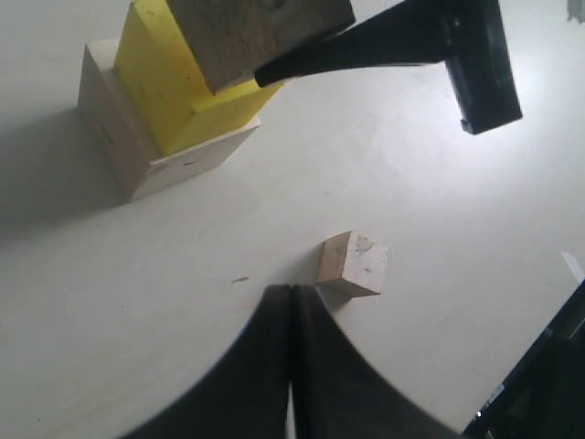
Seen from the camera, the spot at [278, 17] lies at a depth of 15.9 centimetres.
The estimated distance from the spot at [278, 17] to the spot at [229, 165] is 21.7 centimetres.
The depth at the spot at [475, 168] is 51.0 centimetres.
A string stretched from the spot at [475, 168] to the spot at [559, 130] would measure 19.2 centimetres.
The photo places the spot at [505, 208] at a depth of 51.3 centimetres.
